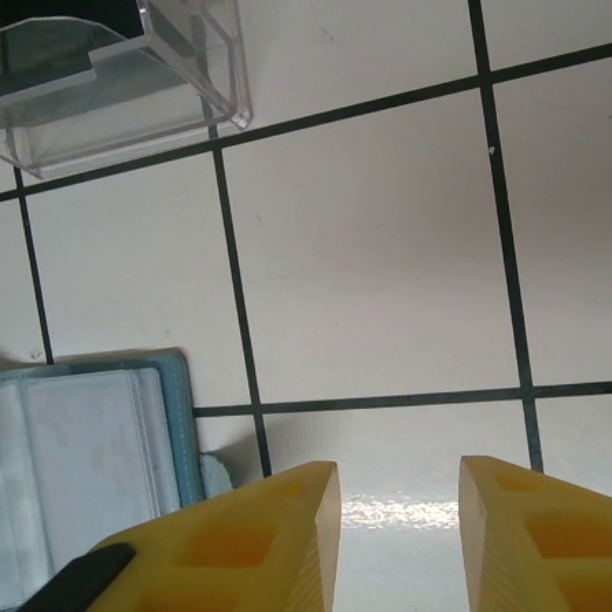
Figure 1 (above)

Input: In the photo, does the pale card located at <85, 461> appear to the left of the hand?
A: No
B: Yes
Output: B
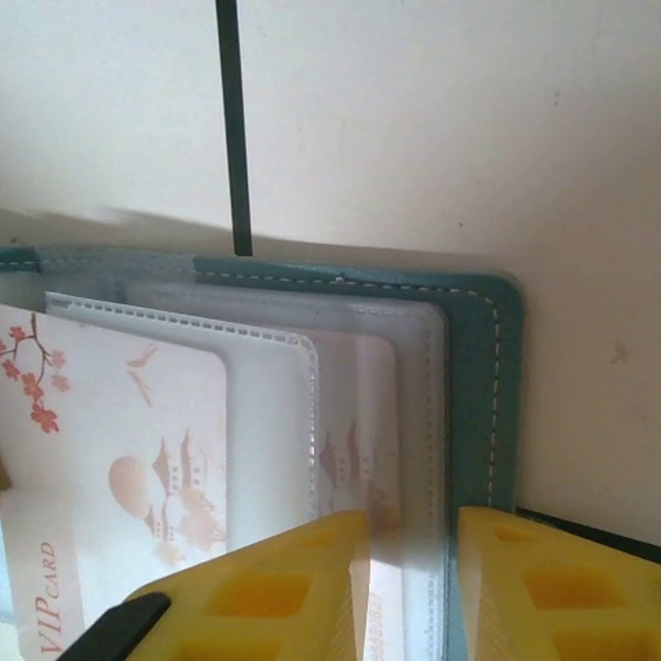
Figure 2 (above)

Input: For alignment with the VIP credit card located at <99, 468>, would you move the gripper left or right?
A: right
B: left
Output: B
